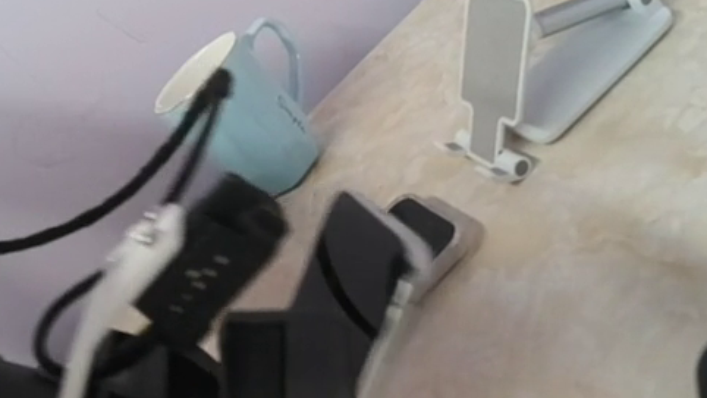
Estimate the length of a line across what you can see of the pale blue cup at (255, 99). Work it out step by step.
Actual size ≈ 11.8 cm
Endpoints: (199, 53), (318, 150)
Size in pixels = sqrt((318 - 199)^2 + (150 - 53)^2) = 154 px
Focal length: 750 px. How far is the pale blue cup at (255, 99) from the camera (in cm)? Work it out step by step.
Distance from the camera = focal length * actual size / size in pixels = 750 * 11.8 / 154 = 57.5 cm
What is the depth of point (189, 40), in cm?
63.4
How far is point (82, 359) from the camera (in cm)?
21.7
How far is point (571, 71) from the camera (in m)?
0.397
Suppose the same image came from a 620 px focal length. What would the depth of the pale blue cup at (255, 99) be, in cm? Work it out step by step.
Distance from the camera = focal length * actual size / size in pixels = 620 * 11.8 / 154 = 47.5 cm
